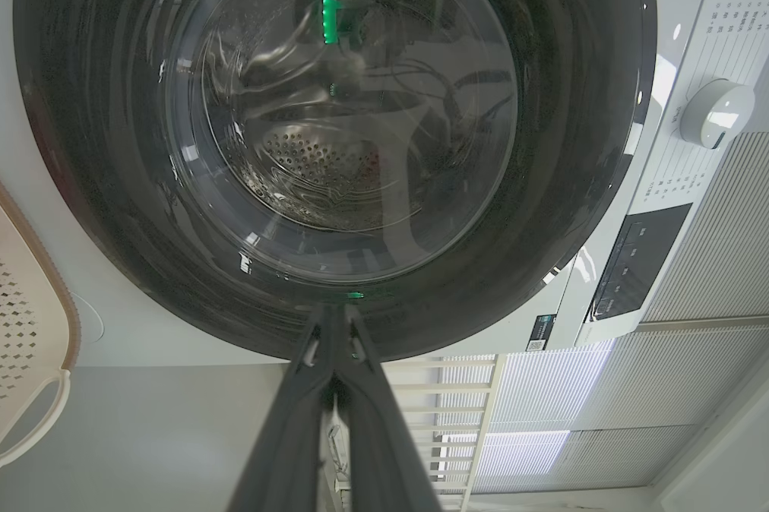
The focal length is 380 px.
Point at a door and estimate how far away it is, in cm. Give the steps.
Location: (111, 213)
Opposite edges: (49, 172), (618, 172)
Apparent size = 618 - 49 = 569 px
True size ≈ 51.9 cm
Depth = focal length × true size / apparent size = 380 × 51.9 / 569 = 34.7 cm
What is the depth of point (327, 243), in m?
0.44
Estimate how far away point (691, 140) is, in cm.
34.5
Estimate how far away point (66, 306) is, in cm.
43.9
